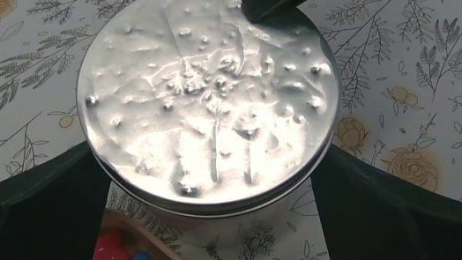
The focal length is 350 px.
A grasp on the lid requires a jaw opening of about 8 cm.
In camera coordinates, the lid has a depth of 10 cm.
